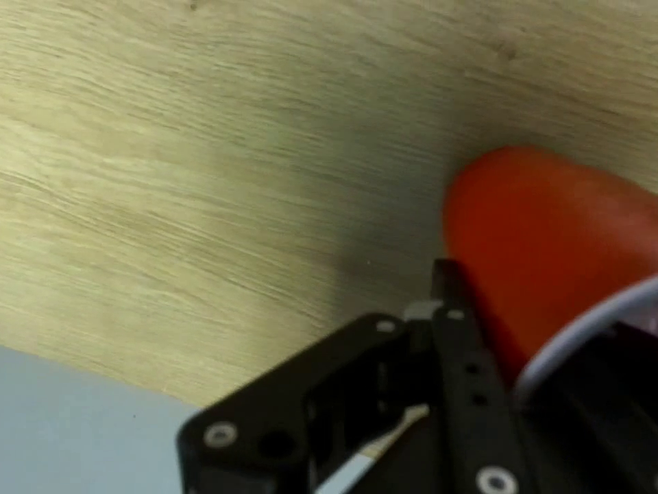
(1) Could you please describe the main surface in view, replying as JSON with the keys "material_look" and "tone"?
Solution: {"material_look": "wood grain", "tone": "light brown"}
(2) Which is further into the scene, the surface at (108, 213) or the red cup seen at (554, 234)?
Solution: surface at (108, 213)
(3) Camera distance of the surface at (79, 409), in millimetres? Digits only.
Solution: 689
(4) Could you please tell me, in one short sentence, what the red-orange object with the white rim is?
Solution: It is a cup.
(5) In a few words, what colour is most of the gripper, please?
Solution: Mostly black
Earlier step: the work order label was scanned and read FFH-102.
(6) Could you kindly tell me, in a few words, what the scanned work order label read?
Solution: FFH-102
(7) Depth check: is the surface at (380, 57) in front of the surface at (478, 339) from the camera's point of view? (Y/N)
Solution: N.
